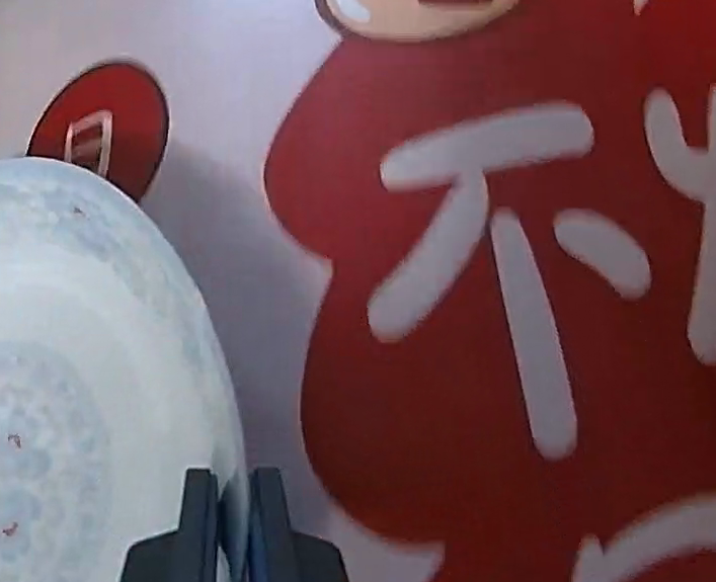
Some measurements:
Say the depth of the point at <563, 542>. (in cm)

Approximately 12.3 centimetres.

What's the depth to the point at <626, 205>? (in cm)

About 13.9 centimetres.

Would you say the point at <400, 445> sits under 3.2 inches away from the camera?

No.

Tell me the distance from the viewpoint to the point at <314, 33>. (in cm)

The depth is 17.0 centimetres.

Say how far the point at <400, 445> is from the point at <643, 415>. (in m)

approx 0.056 metres

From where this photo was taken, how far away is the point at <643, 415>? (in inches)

5.0 inches.

